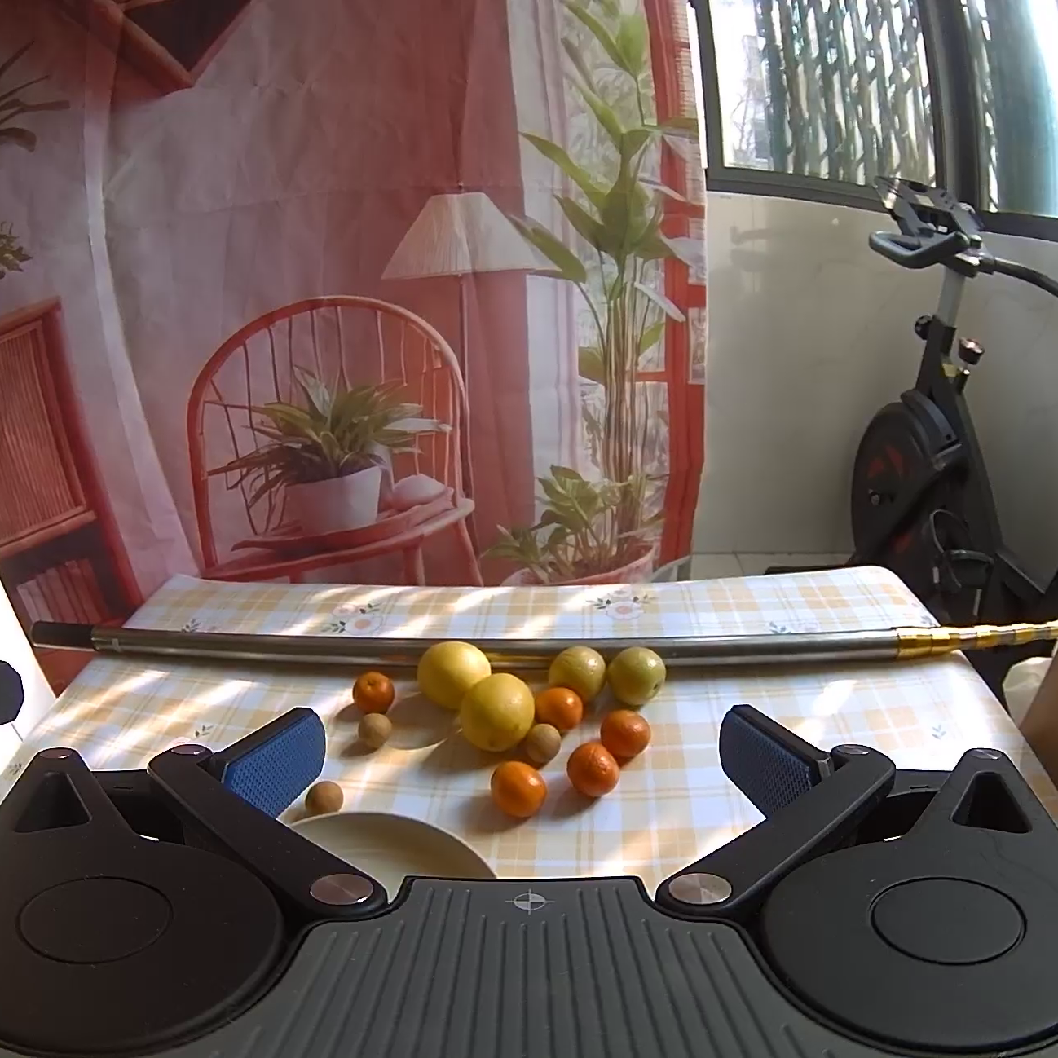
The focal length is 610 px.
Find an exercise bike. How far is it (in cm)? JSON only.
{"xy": [941, 482], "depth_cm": 97.3}
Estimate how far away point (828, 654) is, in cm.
48.9
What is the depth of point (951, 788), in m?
0.07
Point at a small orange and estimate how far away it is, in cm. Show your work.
Location: (516, 783)
Edge pixels: (491, 776), (543, 802)
Size in the image = √((543 − 491)² + (802 − 776)²) = 58 px
Actual size ≈ 3.9 cm
Depth = focal length × actual size ÷ size in the image = 610 × 3.9 ÷ 58 = 41.0 cm
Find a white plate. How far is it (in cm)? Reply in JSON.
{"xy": [389, 846], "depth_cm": 35.7}
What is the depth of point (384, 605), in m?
0.64
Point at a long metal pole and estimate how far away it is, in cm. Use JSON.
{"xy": [897, 644], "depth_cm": 47.9}
